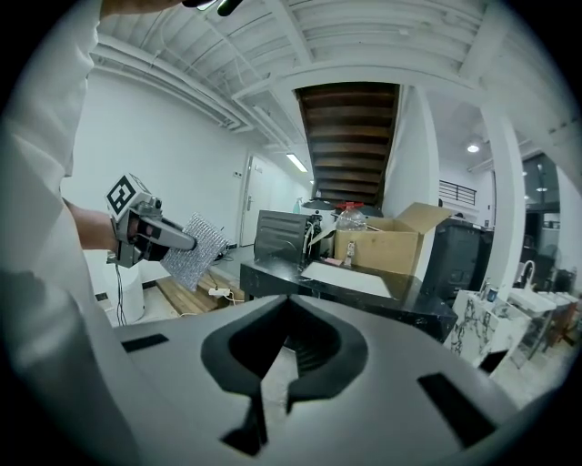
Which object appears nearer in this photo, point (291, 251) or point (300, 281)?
point (300, 281)

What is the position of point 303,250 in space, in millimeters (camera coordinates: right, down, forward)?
(93, 189, 1192)

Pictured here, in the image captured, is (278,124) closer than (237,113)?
No

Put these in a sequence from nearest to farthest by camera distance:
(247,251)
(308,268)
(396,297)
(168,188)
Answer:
1. (396,297)
2. (308,268)
3. (168,188)
4. (247,251)

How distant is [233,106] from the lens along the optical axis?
1526 mm

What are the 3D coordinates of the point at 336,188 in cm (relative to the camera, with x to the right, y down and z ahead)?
(91.4, -83.7, 270.4)

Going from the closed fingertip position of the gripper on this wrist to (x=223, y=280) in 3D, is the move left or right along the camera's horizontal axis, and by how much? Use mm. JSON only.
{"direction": "left", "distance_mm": 861}

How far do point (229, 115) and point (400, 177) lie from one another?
2.693 metres

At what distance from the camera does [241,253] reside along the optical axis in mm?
2617

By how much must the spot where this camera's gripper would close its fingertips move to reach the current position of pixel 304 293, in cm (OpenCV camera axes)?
(5.4, 21.0, 42.4)

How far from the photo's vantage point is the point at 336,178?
8.159 ft

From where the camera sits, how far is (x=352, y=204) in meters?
1.083

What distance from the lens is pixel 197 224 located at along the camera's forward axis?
0.724 ft

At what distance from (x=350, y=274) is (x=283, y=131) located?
2.590 metres

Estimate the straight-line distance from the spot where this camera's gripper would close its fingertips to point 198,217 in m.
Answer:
0.216

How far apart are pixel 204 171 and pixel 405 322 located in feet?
8.769

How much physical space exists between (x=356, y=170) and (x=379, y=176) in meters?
0.441

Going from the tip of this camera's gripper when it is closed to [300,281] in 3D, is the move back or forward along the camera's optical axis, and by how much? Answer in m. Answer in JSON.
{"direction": "forward", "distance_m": 0.462}

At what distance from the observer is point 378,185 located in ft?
7.291

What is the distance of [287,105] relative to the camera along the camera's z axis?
1.538m

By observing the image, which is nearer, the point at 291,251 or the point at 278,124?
the point at 291,251

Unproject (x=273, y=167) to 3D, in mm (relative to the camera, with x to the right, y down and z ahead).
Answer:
(-517, -1658, 3449)

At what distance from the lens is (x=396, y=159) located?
1.746m

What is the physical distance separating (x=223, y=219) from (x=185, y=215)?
0.741 meters

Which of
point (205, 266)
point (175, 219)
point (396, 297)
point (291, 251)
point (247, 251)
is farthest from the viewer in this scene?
point (247, 251)

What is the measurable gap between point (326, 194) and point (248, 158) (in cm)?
186.6

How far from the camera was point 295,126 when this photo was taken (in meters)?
2.087
